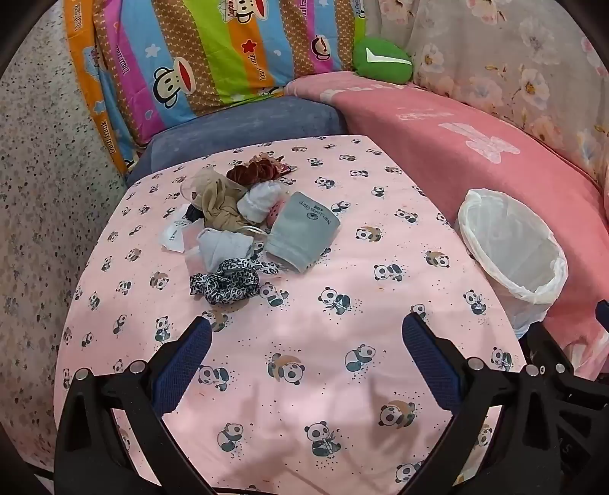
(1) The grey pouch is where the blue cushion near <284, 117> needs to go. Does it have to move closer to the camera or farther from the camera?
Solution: closer
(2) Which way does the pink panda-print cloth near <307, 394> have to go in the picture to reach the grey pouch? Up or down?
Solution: up
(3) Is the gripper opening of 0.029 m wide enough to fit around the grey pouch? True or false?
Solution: false
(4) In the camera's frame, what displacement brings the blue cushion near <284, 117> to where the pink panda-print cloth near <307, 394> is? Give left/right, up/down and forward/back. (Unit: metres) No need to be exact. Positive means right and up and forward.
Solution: [+0.08, -0.60, -0.56]
